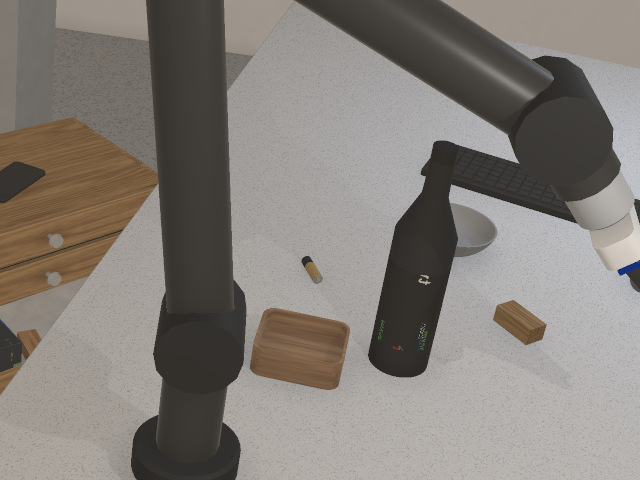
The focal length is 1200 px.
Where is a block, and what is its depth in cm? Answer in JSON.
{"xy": [519, 322], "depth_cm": 159.3}
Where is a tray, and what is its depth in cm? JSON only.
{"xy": [300, 348], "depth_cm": 150.2}
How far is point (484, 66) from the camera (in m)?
1.029
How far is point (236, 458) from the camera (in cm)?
126.1
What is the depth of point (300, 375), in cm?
143.6
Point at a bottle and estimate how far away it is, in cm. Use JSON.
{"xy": [417, 273], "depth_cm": 141.1}
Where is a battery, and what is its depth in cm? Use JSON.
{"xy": [312, 269], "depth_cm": 164.9}
